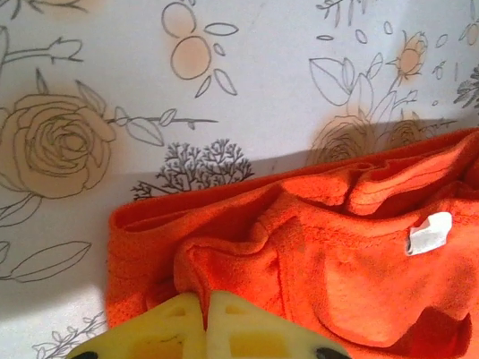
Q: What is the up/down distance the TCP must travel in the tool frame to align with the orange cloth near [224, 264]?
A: Up by 0.4 cm.
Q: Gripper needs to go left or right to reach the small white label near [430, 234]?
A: Right.
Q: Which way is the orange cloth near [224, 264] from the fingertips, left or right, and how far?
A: Right by 0.5 cm.
